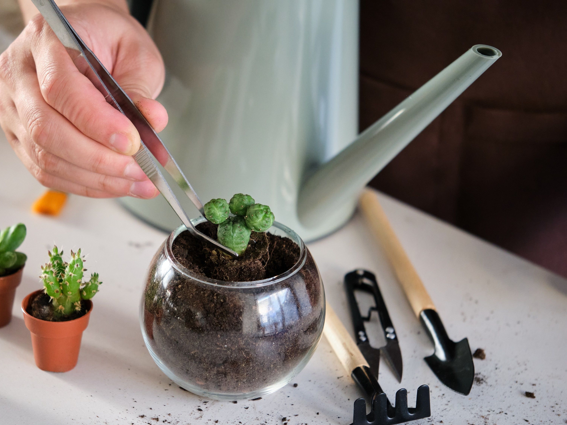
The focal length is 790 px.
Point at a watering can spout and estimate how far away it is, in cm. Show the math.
Position in the image: (386, 141)
Edge pixels: (299, 218), (490, 46)
Size in the image = √((490 − 299)² + (218 − 46)²) = 257 px
Physical size ≈ 17.1 cm
Depth = focal length × physical size ÷ size in the image = 790 × 17.1 ÷ 257 = 52.6 cm
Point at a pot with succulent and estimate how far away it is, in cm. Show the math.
Position in the image: (233, 303)
Edge pixels: (213, 397), (254, 200)
Size in the image = √((254 − 213)² + (397 − 200)²) = 201 px
Physical size ≈ 11.2 cm
Depth = focal length × physical size ÷ size in the image = 790 × 11.2 ÷ 201 = 44.0 cm
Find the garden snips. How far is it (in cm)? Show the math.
Position in the image: (361, 321)
Edge pixels: (355, 270), (398, 381)
Size in the image = √((398 − 355)² + (381 − 270)²) = 119 px
Physical size ≈ 7.9 cm
Depth = focal length × physical size ÷ size in the image = 790 × 7.9 ÷ 119 = 52.4 cm
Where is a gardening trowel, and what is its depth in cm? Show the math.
Position in the image: (422, 304)
Edge pixels: (363, 193), (468, 392)
Size in the image = √((468 − 363)² + (392 − 193)²) = 225 px
Physical size ≈ 15.2 cm
Depth = focal length × physical size ÷ size in the image = 790 × 15.2 ÷ 225 = 53.4 cm
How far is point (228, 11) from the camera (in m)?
0.53
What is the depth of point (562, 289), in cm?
58.3
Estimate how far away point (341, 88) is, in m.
0.57
